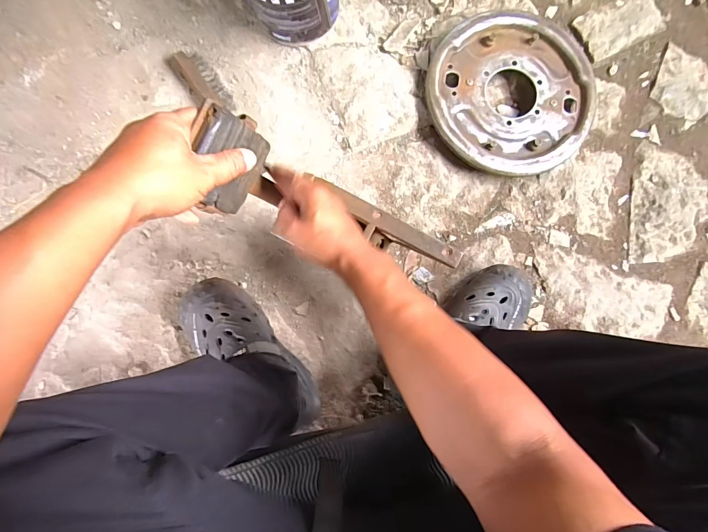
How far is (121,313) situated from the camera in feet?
2.024

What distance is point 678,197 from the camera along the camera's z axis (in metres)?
0.649

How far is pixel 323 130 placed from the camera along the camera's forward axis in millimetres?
672

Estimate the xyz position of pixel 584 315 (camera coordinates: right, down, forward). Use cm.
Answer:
(40.3, 8.7, 63.1)

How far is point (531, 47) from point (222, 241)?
2.129ft

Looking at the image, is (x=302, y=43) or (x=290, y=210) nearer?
(x=290, y=210)

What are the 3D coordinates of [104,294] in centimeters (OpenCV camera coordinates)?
(-40.7, 4.7, 62.2)

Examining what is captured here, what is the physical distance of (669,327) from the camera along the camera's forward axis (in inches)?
25.49

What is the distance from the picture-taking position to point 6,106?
0.644 metres

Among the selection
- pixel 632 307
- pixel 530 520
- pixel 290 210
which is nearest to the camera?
pixel 530 520

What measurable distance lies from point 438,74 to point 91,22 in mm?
602

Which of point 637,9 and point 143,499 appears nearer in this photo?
point 143,499

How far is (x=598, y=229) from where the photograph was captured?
0.661m

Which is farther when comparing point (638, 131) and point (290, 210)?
point (638, 131)

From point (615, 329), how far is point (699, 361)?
1.390ft

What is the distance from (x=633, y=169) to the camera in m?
0.676

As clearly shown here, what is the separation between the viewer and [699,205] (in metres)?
0.657

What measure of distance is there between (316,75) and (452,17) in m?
0.286

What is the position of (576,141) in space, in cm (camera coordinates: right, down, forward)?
(38.7, -21.6, 63.4)

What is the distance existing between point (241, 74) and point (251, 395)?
1.798 feet

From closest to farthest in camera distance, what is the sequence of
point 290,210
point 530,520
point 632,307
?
point 530,520
point 290,210
point 632,307

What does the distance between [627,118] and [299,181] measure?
0.674 m

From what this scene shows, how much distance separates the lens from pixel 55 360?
0.602 metres
